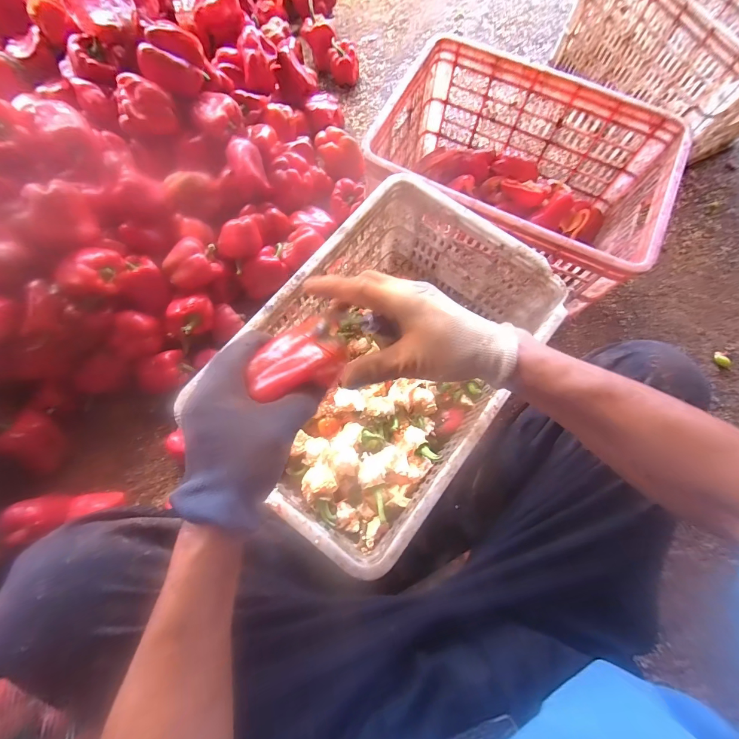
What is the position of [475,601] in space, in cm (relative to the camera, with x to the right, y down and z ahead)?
(11.1, 24.2, 36.0)

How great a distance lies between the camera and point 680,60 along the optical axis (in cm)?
67.5

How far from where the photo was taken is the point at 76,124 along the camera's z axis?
598 millimetres

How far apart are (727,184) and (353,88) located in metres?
0.945

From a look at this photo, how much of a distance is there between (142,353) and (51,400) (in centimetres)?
19.2

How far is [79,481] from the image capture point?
0.731m

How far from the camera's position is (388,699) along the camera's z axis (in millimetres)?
326

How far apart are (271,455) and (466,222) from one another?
1.586ft

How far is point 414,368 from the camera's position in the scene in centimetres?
29.5

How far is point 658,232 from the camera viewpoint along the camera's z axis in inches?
20.68

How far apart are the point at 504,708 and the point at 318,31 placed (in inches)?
52.58

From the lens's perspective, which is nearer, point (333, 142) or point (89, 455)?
point (89, 455)

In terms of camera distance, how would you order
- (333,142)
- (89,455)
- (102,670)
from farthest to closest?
(333,142), (89,455), (102,670)

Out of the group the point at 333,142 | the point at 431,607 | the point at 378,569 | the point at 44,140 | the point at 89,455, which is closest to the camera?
the point at 431,607

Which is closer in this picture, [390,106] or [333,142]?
[390,106]

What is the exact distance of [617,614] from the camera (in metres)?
0.364

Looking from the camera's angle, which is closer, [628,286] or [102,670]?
[102,670]

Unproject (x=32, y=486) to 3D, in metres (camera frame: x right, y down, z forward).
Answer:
(-0.656, 0.229, 0.671)

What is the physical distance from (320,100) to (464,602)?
109.1 centimetres

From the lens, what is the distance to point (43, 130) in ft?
1.908

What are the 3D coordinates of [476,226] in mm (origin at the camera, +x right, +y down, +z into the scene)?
(170, -226, 548)

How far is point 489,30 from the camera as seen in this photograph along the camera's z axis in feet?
3.179

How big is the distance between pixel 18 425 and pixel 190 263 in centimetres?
44.2
